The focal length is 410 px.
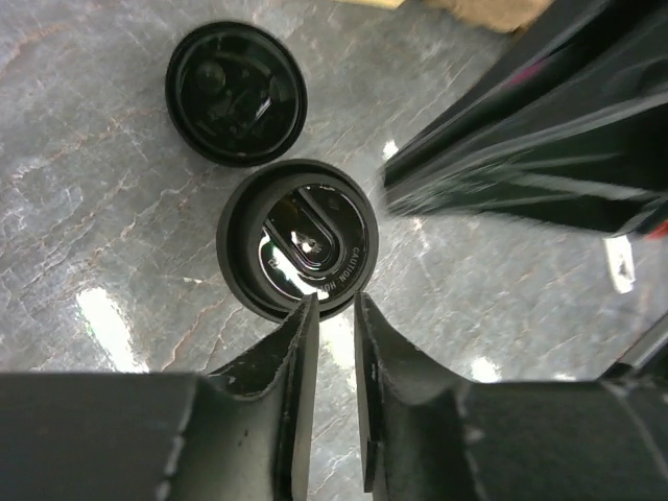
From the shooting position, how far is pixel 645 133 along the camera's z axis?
0.357ft

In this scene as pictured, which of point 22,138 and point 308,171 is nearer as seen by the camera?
point 308,171

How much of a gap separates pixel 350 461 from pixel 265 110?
0.288 metres

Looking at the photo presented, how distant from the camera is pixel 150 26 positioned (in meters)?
0.264

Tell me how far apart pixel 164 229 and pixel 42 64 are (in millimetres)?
118

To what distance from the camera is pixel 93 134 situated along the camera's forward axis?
0.834ft

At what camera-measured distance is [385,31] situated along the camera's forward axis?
0.335 meters

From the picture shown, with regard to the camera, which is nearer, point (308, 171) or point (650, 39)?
point (650, 39)

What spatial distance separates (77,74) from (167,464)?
0.293 metres

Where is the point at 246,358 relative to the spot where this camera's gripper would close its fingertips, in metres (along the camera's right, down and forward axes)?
(-0.018, 0.004, -0.061)

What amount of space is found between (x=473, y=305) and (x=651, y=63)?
1.055 ft

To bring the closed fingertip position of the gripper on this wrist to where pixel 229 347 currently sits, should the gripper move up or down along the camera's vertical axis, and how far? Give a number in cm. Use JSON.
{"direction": "down", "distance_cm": 5.0}

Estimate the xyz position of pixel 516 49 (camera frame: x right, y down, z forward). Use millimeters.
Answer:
(50, -58, 116)

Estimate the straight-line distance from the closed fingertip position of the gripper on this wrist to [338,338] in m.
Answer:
0.190

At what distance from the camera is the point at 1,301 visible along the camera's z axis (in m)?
0.240

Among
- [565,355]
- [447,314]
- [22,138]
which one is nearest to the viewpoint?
[22,138]

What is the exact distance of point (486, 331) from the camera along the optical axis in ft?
1.306

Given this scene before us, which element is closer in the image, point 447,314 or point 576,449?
point 576,449

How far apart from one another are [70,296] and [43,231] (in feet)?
0.142

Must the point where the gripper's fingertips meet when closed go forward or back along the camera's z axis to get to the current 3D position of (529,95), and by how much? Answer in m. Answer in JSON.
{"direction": "back", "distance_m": 0.027}

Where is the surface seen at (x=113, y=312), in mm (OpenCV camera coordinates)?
(-148, 40, 264)

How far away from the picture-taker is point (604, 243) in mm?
465

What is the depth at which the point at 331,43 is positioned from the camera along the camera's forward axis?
31.6 centimetres

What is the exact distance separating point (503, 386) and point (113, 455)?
31 millimetres

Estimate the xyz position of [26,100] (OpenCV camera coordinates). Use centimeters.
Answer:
(-18.5, -8.9, 24.0)

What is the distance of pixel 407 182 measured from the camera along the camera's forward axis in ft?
0.452

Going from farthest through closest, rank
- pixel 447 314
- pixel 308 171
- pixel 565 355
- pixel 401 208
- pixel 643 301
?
pixel 643 301 → pixel 565 355 → pixel 447 314 → pixel 308 171 → pixel 401 208
